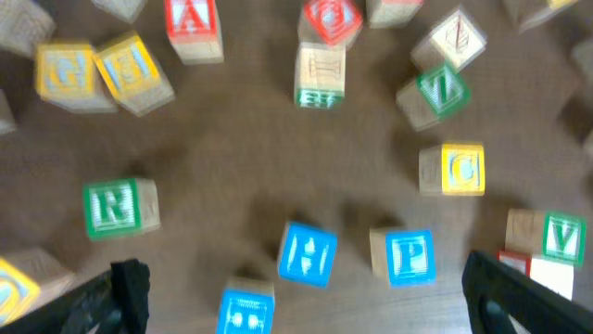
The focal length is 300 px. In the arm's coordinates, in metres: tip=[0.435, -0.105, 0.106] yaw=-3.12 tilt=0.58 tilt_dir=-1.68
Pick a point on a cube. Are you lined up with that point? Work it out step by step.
Cube: at (120, 200)
Where the gripper would land: (283, 240)
Offset right in the image ≈ -0.095 m
Offset up in the image ≈ 0.023 m
Image right, in the arm's axes = (cos(yaw), sin(yaw)) = (cos(-3.12), sin(-3.12)) = (-1.000, -0.022)
Image up, in the arm's axes = (-sin(yaw), cos(yaw)) = (0.022, -1.000)
Move = offset right × image right + offset up × image up = -0.095 × (-1.000, -0.022) + 0.023 × (0.022, -1.000) = (0.096, -0.021) m
Goal = tip + move = (0.435, -0.105) + (0.096, -0.021) = (0.531, -0.126) m
Length of the move = √(0.096² + (-0.021)²) = 0.098 m
Lined up (within 0.02 m)? 0.098 ≥ 0.02, so no
